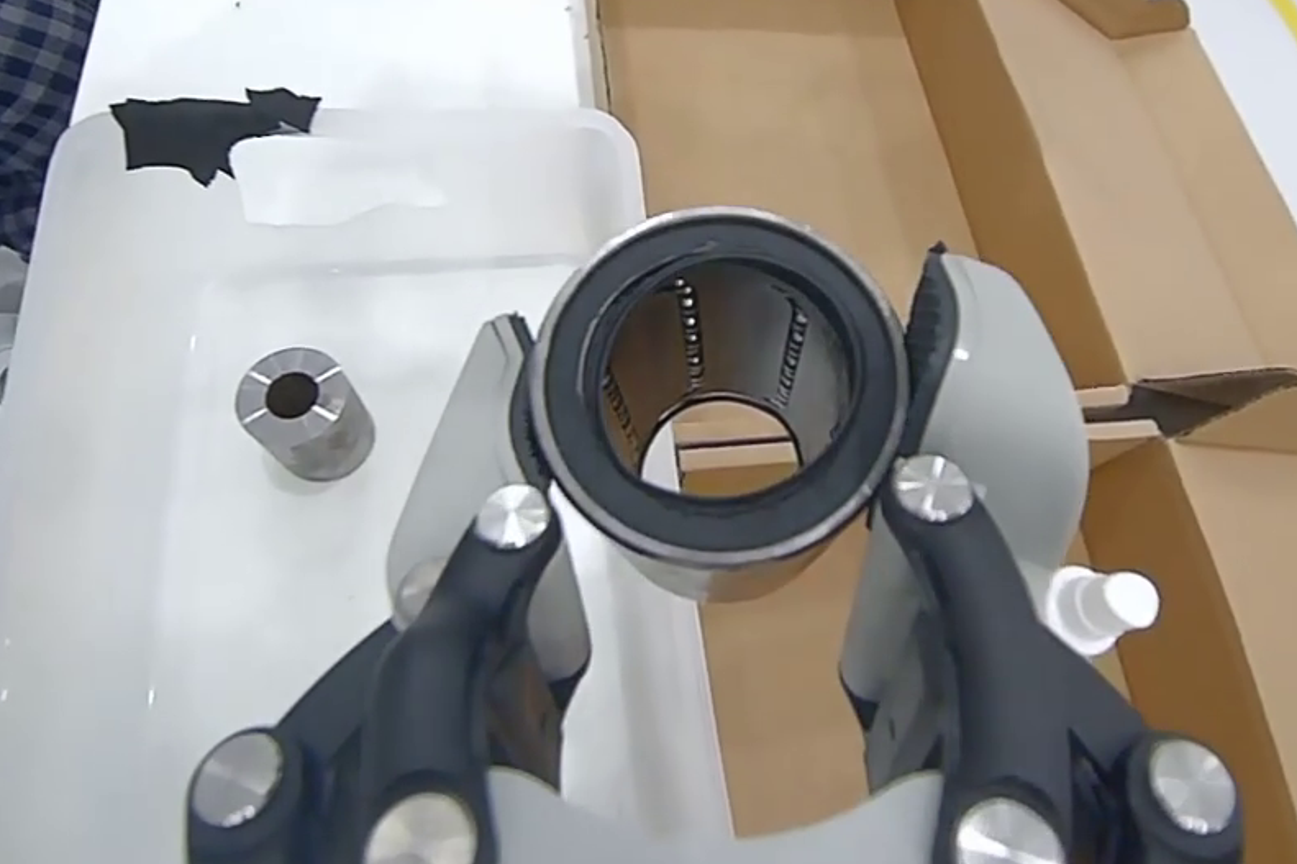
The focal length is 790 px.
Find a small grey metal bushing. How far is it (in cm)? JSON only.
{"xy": [299, 405], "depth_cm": 29.5}
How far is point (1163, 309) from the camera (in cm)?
40.2
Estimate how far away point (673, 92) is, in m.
0.44
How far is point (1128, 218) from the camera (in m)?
0.43
